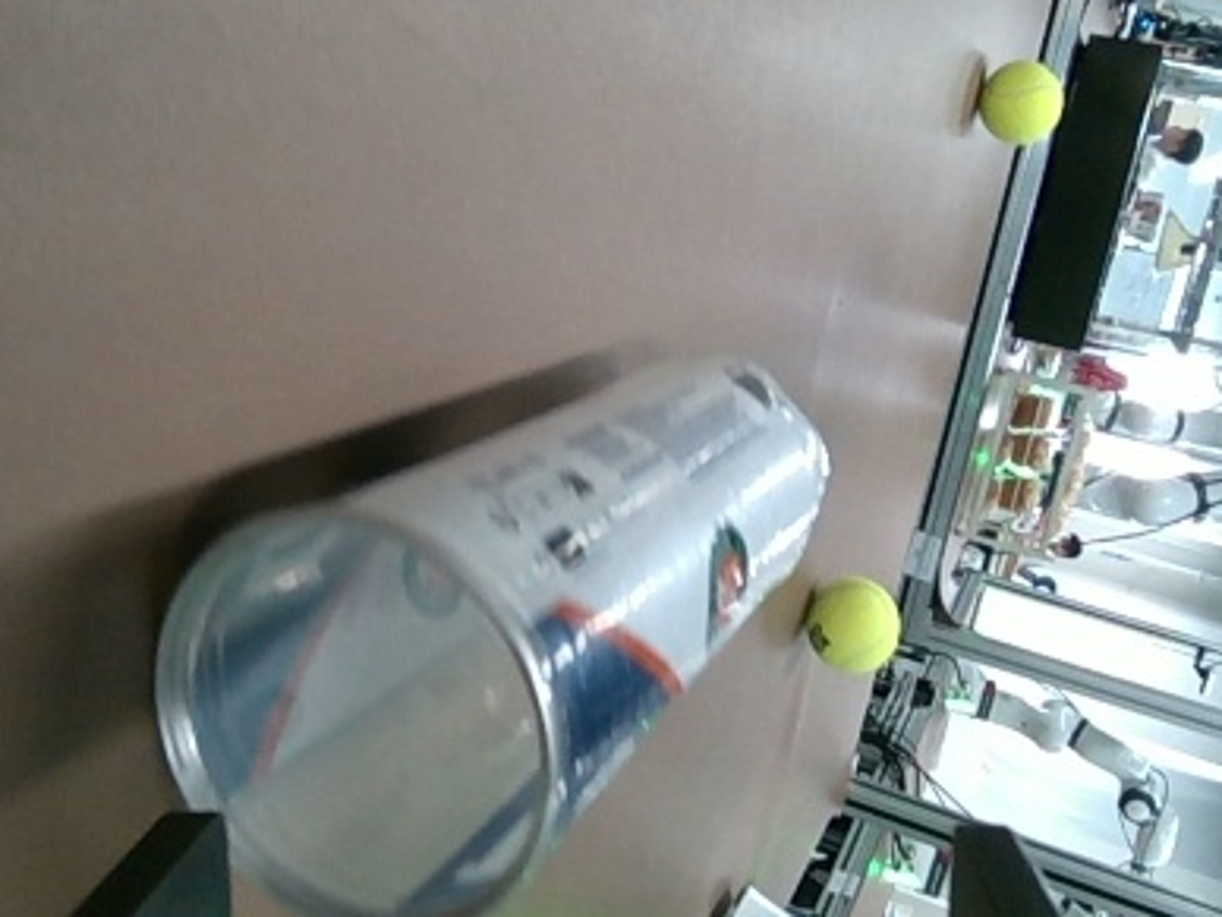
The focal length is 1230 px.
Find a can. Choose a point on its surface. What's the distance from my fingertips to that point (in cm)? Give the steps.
Where the fingertips would meet: at (591, 891), depth ≈ 16.4 cm
Can: at (411, 675), depth ≈ 22.0 cm
Forward = object depth − fingertip depth = 22.0 − 16.4 = 5.6 cm
Right of the fingertips ≈ -3.6 cm
Down from the fingertips ≈ -1.8 cm
Total distance = √(forward² + right² + down²) = √(5.6² + (-3.6)² + (-1.8)²) = 6.9 cm
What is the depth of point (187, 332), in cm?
19.4
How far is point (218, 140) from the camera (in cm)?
18.9
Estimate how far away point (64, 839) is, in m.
0.197
